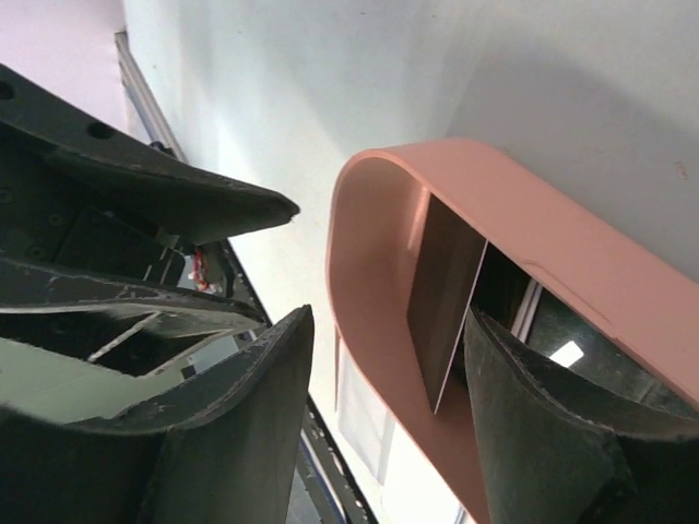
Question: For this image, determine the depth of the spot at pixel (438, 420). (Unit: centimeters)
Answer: 18.0 cm

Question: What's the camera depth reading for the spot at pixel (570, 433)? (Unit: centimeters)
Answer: 6.0 cm

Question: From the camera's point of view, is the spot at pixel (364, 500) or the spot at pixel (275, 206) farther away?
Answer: the spot at pixel (364, 500)

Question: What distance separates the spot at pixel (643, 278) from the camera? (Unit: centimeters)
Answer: 10.7 cm

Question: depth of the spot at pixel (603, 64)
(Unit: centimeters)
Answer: 11.9 cm

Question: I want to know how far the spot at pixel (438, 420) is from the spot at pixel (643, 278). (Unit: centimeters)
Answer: 10.0 cm

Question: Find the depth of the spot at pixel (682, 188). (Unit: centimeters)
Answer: 11.0 cm

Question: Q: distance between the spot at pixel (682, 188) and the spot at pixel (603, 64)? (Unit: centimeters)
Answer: 3.9 cm

